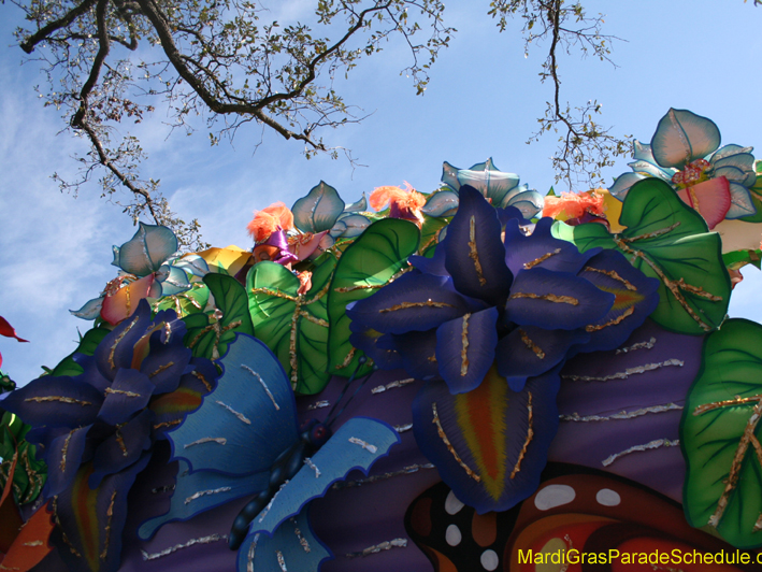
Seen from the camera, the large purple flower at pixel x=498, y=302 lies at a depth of 284 centimetres.
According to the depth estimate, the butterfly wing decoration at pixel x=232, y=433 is 298 centimetres from the camera.
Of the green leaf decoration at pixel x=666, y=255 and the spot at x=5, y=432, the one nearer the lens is the green leaf decoration at pixel x=666, y=255.
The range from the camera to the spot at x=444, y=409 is 273 centimetres.
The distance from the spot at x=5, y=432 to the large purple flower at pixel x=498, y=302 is 296 centimetres.
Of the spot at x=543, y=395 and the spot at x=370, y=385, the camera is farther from the spot at x=370, y=385.
